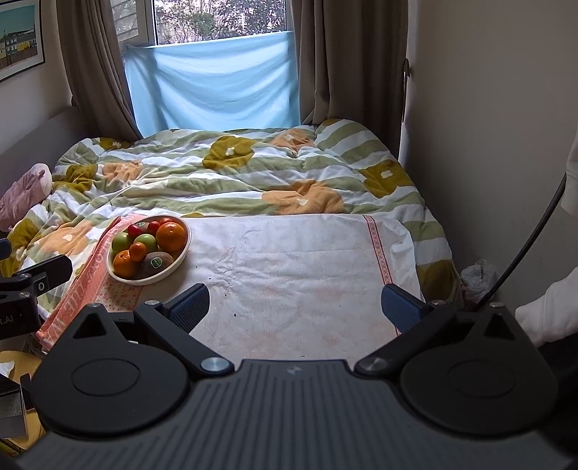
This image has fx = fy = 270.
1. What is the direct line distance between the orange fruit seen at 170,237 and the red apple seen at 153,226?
0.058 m
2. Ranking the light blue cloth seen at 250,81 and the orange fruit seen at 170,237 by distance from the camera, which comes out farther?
The light blue cloth
